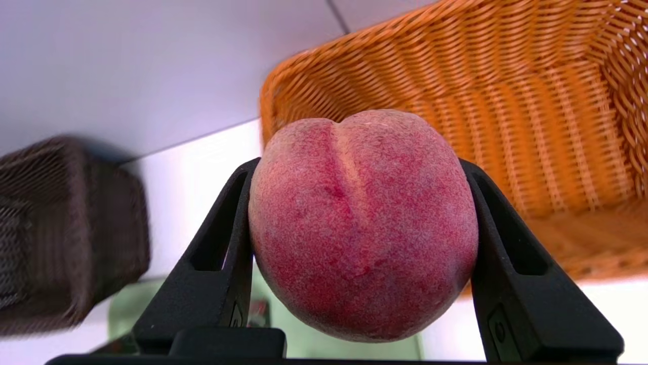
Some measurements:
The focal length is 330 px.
What's the range from the camera to point column 362, row 205? Round it.
=> Close to 3 in.
Compute the depth of point column 425, row 239 in camera coordinates. Round it.
=> The camera is 3 in from point column 425, row 239.
Find the depth of point column 125, row 317. Round it.
=> Approximately 16 in.
Range to point column 528, row 285? Round it.
=> Its depth is about 3 in.
